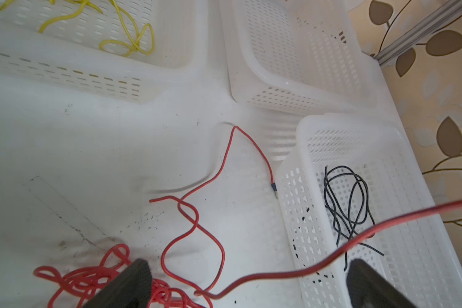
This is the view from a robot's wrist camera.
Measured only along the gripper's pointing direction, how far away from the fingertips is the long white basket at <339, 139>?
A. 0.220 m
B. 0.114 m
A
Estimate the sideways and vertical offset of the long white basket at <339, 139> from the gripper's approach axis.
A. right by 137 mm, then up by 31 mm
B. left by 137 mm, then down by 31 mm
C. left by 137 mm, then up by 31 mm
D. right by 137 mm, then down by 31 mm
D
